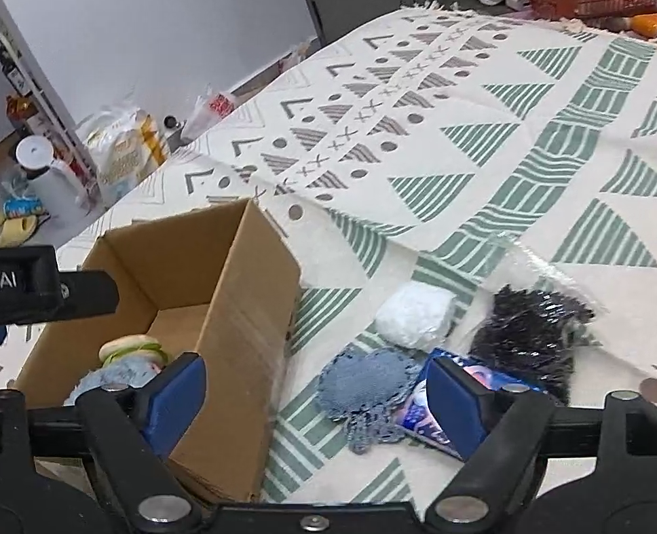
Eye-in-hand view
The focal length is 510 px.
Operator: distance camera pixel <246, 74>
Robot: 162.8cm.
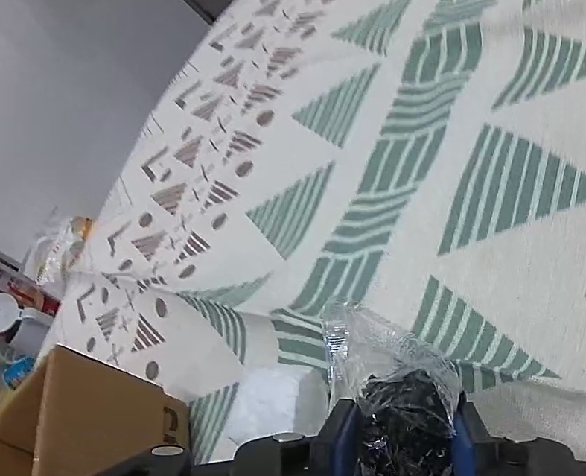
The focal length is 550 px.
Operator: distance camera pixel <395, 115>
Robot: 33.3cm.
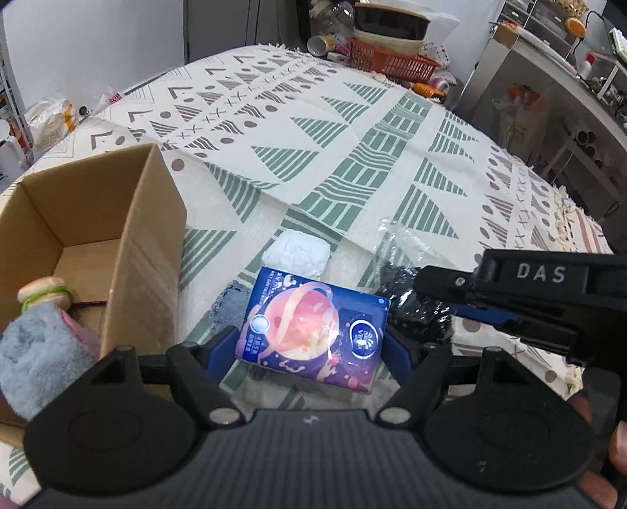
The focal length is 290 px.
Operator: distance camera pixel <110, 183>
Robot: 18.6cm.
